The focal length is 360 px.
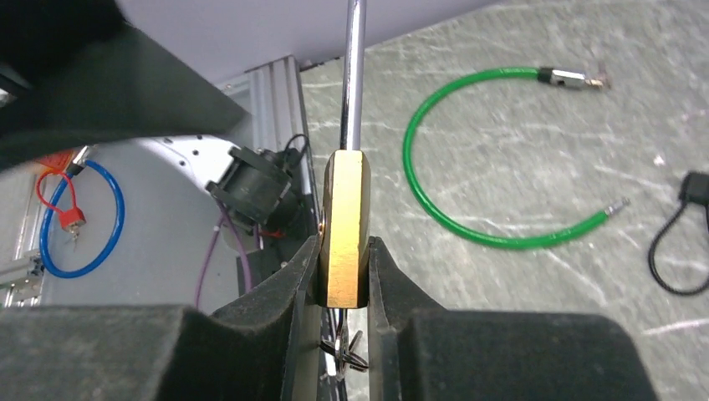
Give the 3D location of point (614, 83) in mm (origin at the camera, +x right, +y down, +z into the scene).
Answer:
(342, -155, 483)

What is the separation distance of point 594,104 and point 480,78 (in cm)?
15.5

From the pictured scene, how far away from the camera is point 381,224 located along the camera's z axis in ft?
1.639

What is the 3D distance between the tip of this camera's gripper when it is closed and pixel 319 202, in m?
0.389

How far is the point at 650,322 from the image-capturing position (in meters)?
0.381

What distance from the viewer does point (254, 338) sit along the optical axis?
0.045 metres

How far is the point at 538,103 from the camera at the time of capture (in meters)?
0.502

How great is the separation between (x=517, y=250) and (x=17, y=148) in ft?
1.481

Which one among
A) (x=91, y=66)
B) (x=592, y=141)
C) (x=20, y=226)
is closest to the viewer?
(x=91, y=66)

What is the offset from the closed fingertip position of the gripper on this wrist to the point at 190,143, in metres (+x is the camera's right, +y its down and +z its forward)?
(-0.182, -0.080, 0.248)

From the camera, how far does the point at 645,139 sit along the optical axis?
44.8cm

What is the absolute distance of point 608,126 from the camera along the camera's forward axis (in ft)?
1.529

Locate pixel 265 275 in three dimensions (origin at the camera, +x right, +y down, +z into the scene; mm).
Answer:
(-135, 108, 511)

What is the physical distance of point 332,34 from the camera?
0.625 m

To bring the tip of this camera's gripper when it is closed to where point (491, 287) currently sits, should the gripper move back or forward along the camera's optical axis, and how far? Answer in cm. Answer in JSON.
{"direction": "forward", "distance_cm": 28.5}

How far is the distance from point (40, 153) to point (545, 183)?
0.483m

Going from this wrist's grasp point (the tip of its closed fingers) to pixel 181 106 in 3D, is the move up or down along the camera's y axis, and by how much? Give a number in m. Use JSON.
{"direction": "up", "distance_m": 0.057}

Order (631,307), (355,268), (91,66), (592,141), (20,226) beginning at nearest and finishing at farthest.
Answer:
1. (355,268)
2. (91,66)
3. (631,307)
4. (592,141)
5. (20,226)

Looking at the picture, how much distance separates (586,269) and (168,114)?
44.7 cm

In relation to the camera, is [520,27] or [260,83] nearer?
[520,27]

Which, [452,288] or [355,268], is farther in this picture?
[452,288]

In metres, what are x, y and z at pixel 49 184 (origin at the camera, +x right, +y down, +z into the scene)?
(-0.596, -0.028, 0.687)

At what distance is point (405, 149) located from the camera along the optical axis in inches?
20.57

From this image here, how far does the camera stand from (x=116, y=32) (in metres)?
0.160

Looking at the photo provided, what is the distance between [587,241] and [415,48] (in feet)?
1.258

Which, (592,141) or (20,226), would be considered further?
(20,226)

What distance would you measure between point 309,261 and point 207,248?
1.626 feet
